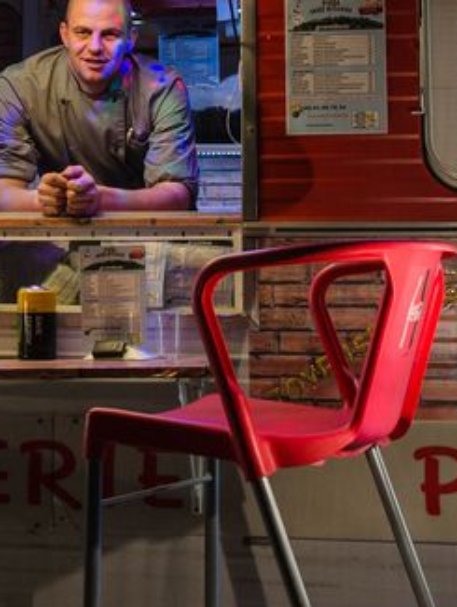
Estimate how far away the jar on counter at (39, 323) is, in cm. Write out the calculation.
Opposite edges: (37, 286), (36, 360)
Physical size ≈ 25.3 cm
Size in the image = √((37 − 36)² + (360 − 286)²) = 74 px
Focal length ≈ 1240 px
Distance = focal length × physical size / size in the image = 1240 × 25.3 / 74 = 423.9 cm
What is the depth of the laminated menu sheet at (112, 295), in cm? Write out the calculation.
Opposite edges: (113, 245), (113, 341)
Physical size ≈ 34.3 cm
Size in the image = 341 − 245 = 96 px
Distance = focal length × physical size / size in the image = 1240 × 34.3 / 96 = 443.0 cm
